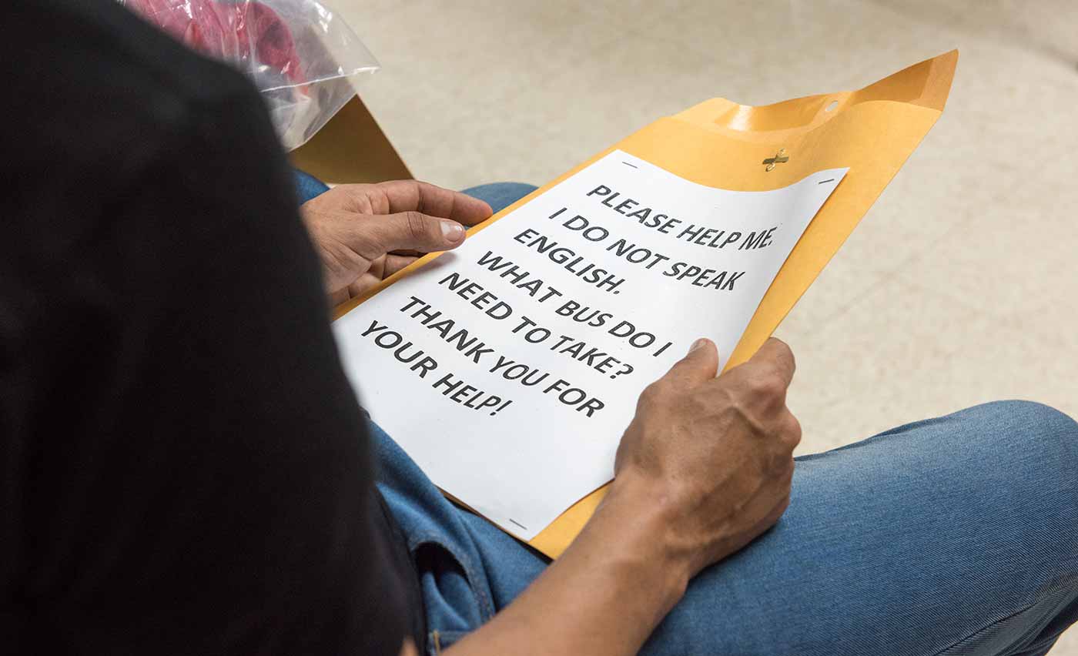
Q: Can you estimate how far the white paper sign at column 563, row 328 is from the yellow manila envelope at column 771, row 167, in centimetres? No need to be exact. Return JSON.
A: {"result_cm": 14}
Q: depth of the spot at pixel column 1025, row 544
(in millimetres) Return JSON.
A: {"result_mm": 628}
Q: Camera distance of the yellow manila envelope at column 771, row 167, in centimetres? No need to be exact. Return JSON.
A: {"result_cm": 72}
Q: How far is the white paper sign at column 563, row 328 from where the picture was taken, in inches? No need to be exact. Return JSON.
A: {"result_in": 27}
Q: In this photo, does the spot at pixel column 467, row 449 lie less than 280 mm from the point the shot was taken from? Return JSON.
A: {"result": false}
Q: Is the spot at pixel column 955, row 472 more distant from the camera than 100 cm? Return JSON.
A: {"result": false}
